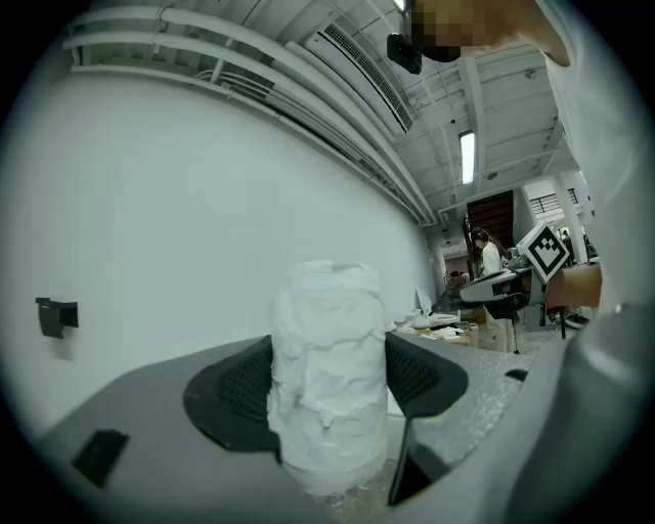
what depth is pixel (x=396, y=278) at
Answer:
Around 1.92 m
How distant is pixel (x=335, y=225) from pixel (x=396, y=278)?
Answer:
Around 1.20 m
Given pixel (x=427, y=310) and pixel (x=304, y=273), return the one closer to the camera.
Answer:
Pixel (x=304, y=273)
Does the camera see pixel (x=451, y=237) at a greater distance than pixel (x=228, y=310)? Write 1 for yes and 0 for no.
Answer:
1
Would you say pixel (x=335, y=225) lies more than 0.5 m from where the camera is? Write 1 for yes and 0 for no.
Answer:
1
I want to know how far pixel (x=394, y=372) is from the camera.
Answer:
Around 0.07 m
